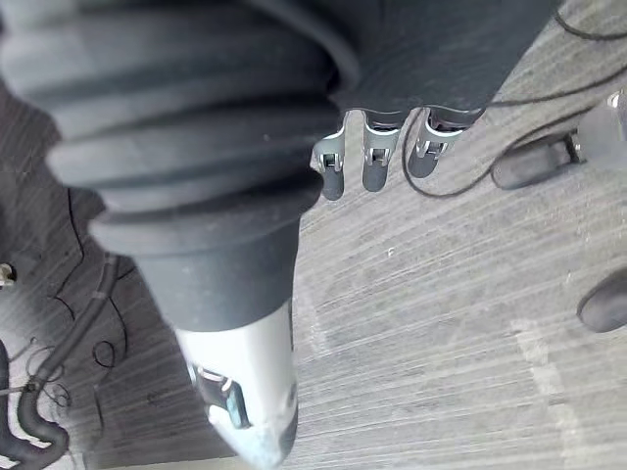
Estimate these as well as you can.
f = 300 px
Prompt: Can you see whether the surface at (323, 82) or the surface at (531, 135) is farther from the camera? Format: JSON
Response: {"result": "surface at (531, 135)"}

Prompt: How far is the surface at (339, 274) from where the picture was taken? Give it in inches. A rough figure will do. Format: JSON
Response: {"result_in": 26}

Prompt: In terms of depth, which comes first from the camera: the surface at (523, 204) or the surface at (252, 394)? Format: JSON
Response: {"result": "surface at (252, 394)"}

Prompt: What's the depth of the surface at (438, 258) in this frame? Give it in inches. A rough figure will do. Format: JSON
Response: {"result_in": 23}

